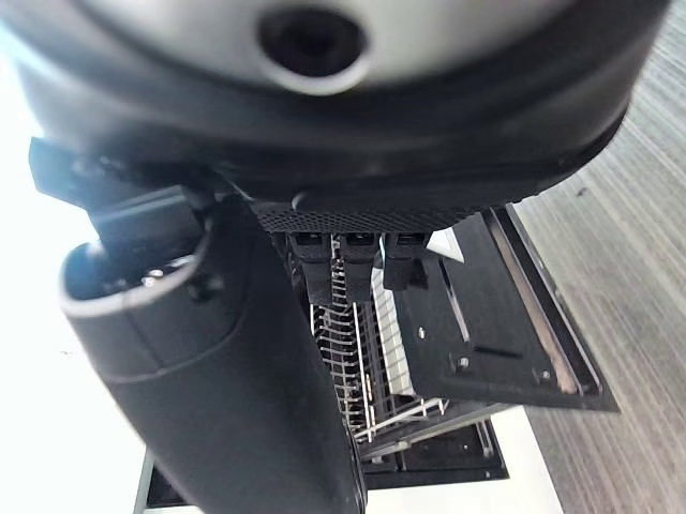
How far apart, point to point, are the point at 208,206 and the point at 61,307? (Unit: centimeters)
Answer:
roughly 2.4 centimeters
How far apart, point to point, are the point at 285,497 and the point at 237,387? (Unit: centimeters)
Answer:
roughly 3.1 centimeters
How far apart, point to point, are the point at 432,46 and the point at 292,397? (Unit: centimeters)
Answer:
roughly 6.1 centimeters
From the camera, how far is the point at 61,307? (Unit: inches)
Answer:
roughly 1.7 inches
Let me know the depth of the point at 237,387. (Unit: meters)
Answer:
roughly 0.054 meters
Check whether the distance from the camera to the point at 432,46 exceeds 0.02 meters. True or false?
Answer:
true
